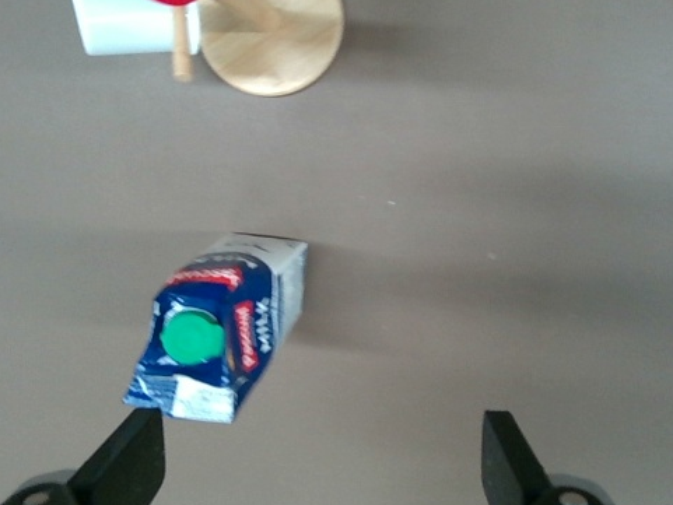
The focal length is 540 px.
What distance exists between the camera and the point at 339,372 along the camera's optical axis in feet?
1.76

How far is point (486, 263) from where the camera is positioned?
0.49 m

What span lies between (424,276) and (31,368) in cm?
41.5

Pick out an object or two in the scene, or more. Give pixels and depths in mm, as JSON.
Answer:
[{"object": "milk", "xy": [220, 330], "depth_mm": 327}]

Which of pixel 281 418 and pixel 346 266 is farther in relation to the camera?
pixel 281 418

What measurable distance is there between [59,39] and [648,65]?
0.51 metres

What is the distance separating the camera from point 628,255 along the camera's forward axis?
1.561 ft

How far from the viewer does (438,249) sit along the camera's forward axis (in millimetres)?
495

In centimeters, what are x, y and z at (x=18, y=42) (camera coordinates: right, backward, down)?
(-28.7, -49.3, -19.0)

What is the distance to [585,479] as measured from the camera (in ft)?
1.75

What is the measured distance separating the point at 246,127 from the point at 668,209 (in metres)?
0.38

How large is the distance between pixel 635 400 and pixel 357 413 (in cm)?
26.8

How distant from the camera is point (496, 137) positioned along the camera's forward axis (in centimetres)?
46.5

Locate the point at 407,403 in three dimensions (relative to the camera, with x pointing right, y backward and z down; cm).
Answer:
(7.0, -53.5, 14.9)

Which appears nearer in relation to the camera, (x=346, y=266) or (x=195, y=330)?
(x=195, y=330)

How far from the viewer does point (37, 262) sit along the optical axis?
0.54m

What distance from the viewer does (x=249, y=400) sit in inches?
21.85

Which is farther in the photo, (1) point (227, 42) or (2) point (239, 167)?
(2) point (239, 167)
